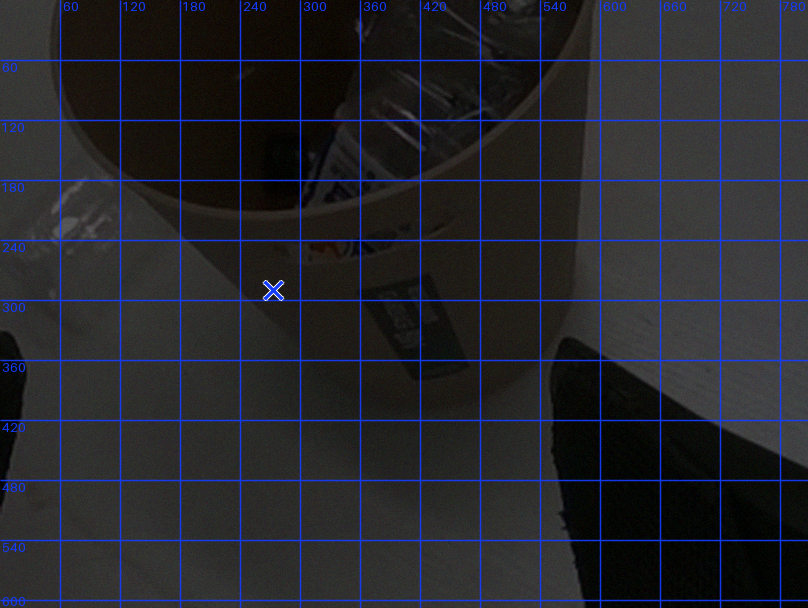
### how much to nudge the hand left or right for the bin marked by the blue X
About 13 millimetres left.

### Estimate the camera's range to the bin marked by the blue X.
358 millimetres or so.

